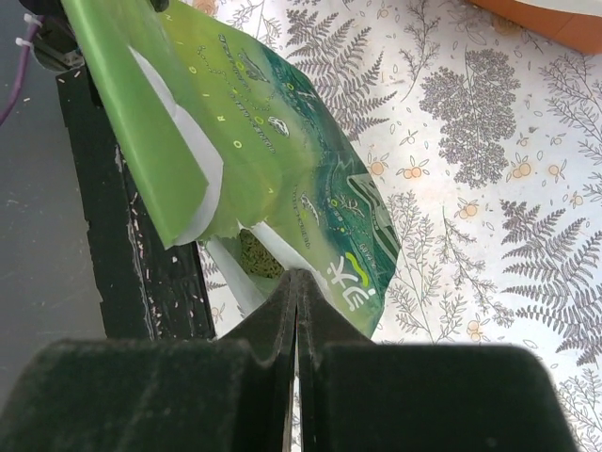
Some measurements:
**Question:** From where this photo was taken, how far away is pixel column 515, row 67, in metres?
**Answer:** about 0.341 m

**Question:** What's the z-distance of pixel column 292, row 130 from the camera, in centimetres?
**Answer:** about 21.1 cm

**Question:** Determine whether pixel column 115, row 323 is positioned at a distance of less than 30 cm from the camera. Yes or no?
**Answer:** no

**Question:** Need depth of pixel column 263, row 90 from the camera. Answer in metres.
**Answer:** about 0.204 m

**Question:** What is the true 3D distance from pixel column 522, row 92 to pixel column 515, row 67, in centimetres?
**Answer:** about 2.5 cm

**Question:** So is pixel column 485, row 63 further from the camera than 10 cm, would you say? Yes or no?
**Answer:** yes

